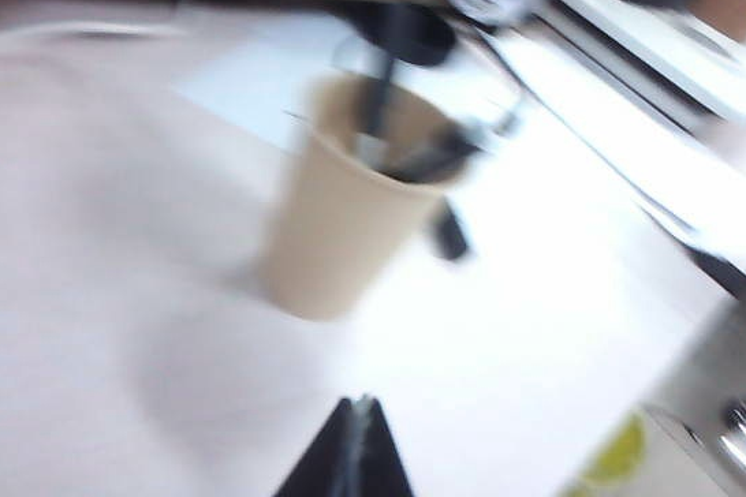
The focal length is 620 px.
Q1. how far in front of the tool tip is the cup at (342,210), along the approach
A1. approx. 0.130m

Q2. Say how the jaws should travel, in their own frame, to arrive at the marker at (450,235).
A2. right by 0.023m, down by 0.125m, forward by 0.227m

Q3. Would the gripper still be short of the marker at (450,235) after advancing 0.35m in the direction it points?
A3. nope

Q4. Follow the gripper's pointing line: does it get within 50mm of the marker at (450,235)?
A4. nope

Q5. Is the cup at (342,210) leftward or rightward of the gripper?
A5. left

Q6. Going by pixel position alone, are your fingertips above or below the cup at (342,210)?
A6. below

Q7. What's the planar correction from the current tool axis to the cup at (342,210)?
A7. left by 0.022m, down by 0.046m

